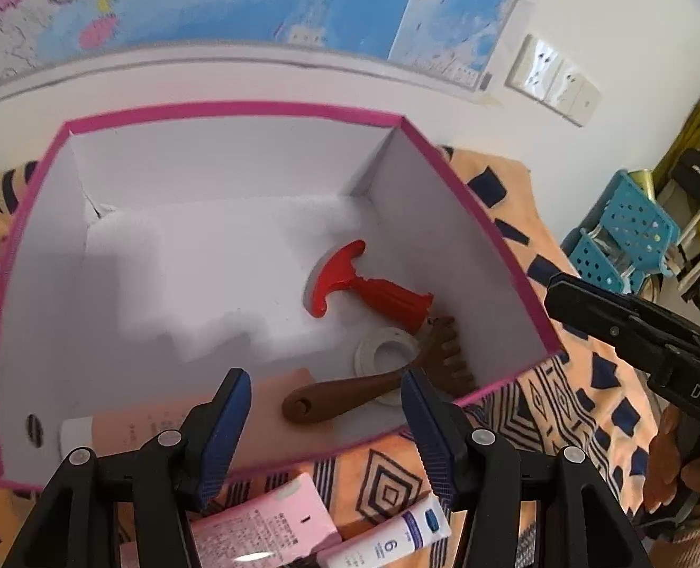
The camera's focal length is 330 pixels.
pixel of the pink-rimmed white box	<231, 108>
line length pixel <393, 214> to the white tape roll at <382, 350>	131 millimeters
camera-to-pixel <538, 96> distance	353 millimeters
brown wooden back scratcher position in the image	<358, 390>
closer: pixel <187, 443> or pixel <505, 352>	Pixel <187, 443>
